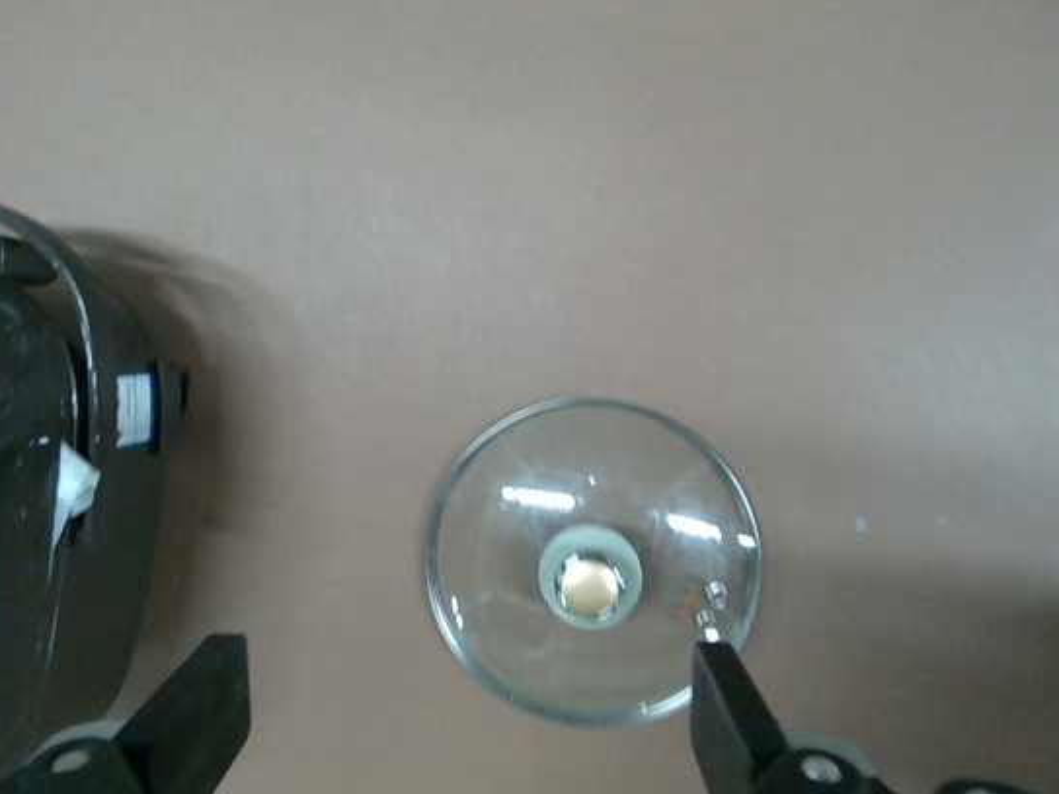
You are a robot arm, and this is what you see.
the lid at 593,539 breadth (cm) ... 24.1
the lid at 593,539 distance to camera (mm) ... 512
